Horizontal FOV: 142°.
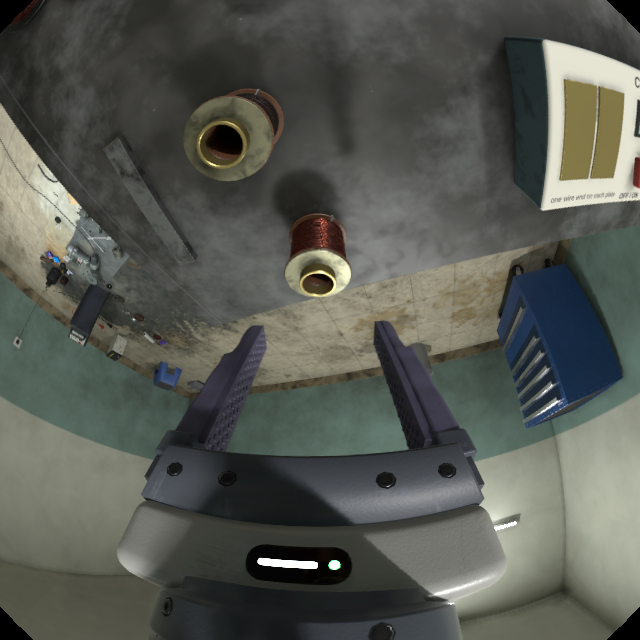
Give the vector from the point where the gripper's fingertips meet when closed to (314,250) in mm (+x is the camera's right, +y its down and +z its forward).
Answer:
(-3, -57, 4)

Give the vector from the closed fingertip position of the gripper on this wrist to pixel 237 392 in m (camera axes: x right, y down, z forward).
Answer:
(-0.037, 0.023, -0.059)

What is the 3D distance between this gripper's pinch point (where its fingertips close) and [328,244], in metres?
0.066

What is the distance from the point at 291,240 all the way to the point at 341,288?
61 mm

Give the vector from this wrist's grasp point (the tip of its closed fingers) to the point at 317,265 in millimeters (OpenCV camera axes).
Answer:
(-1, -48, 11)

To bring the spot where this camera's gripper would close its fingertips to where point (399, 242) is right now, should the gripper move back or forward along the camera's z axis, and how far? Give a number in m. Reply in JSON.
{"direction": "forward", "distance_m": 0.057}

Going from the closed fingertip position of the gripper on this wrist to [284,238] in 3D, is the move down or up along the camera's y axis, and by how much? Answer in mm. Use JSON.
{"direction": "up", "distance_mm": 82}

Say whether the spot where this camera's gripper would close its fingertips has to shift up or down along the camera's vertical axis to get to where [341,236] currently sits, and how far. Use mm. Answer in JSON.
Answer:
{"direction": "up", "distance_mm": 78}

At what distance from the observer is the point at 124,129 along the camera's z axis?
11.8cm

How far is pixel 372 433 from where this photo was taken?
221.7 cm

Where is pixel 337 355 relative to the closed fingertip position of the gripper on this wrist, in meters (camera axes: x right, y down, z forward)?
(0.160, 0.314, 2.178)

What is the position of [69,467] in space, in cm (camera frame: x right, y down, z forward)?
(-247.6, 145.8, 138.1)

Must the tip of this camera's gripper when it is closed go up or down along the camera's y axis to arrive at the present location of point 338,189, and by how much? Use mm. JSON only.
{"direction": "up", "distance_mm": 111}

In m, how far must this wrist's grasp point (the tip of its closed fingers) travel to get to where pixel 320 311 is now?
1.635

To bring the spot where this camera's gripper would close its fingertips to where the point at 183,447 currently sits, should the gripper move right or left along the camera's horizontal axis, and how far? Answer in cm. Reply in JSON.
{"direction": "left", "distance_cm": 3.7}

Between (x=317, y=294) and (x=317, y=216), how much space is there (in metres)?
0.065

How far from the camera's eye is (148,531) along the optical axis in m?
0.033

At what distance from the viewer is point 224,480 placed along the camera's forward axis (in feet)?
0.163

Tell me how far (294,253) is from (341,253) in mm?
35

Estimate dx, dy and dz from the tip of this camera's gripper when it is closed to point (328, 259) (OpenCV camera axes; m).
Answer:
(0.006, -0.052, 0.010)
